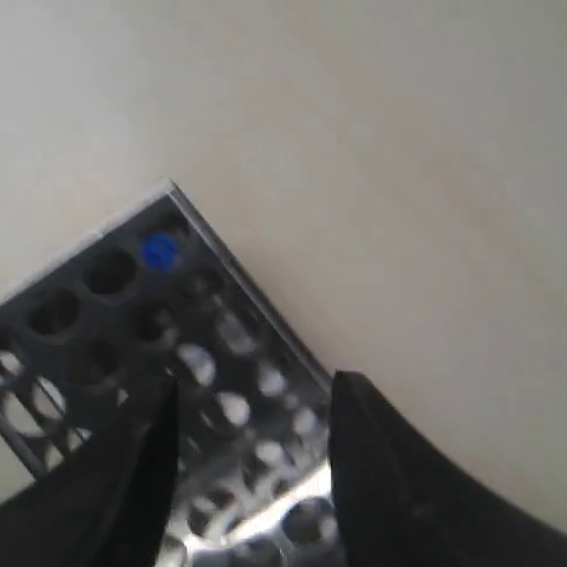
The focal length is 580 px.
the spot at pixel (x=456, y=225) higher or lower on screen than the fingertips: higher
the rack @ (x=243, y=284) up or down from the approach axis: down
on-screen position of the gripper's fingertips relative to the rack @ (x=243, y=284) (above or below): below
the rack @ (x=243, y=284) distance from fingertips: 11.9 cm
